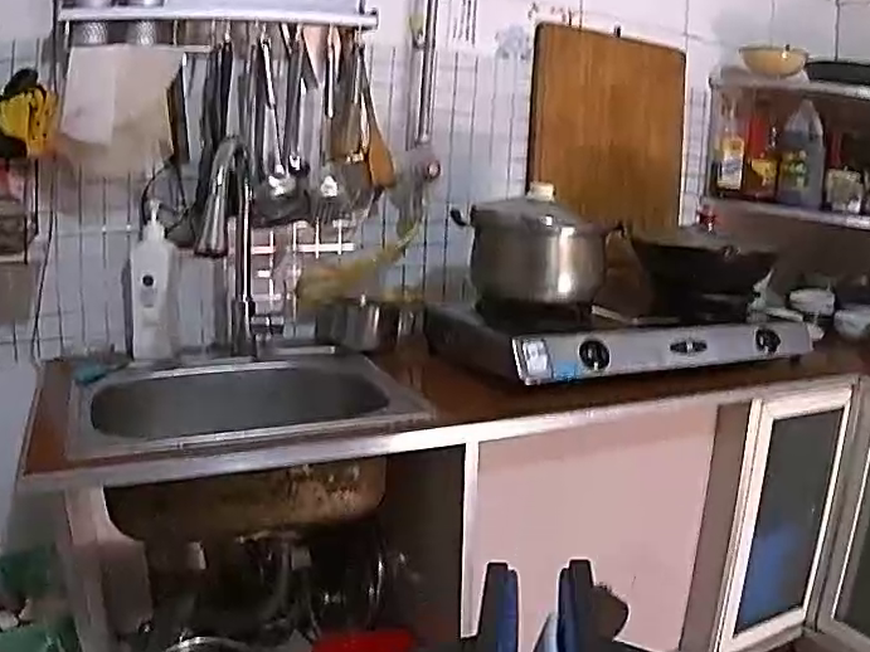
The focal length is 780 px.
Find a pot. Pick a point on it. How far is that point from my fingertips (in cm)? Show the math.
Where the fingertips would meet: pixel (534, 599), depth ≈ 13.1 cm
Pot: pixel (539, 251), depth ≈ 129.5 cm
Ahead = object depth - fingertip depth = 129.5 - 13.1 = 116.4 cm
Right of the fingertips ≈ 0.6 cm
Down from the fingertips ≈ -27.9 cm
Distance = sqrt(ahead^2 + right^2 + down^2) = sqrt(116.4^2 + 0.6^2 + (-27.9)^2) = 119.7 cm
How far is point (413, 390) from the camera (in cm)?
121.1
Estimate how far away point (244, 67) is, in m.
1.24
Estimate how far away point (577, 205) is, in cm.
173.8
